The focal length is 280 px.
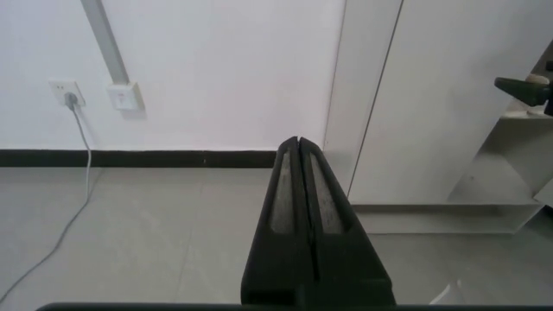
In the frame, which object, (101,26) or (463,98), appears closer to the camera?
(463,98)

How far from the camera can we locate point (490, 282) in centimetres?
61.6

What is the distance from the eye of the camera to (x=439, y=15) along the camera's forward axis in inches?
13.72

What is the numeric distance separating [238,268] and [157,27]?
21.44 inches

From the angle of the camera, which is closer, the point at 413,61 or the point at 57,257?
the point at 413,61

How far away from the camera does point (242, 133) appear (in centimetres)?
75.9

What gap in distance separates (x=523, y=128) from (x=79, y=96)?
3.456 ft

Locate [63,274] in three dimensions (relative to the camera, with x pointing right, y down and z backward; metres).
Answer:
(-0.460, 0.252, -0.607)

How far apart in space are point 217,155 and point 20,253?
0.50 meters

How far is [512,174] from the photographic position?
2.149ft

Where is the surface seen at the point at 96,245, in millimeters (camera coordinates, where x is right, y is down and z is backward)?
(-417, 203, -653)

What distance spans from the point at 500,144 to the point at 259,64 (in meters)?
0.64

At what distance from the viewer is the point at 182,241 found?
0.67 m

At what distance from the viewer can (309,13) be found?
572 mm

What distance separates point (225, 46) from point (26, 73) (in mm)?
467

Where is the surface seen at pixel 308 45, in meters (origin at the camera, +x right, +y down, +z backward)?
(0.076, -0.250, -0.613)

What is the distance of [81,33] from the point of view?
586mm

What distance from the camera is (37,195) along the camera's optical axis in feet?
2.44

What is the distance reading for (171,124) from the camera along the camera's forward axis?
737mm

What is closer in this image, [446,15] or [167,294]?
[446,15]

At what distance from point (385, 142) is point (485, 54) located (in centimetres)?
18.3

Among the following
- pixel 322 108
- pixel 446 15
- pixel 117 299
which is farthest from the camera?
pixel 322 108

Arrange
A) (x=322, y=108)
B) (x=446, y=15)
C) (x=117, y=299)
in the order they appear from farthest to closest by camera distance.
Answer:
(x=322, y=108), (x=117, y=299), (x=446, y=15)
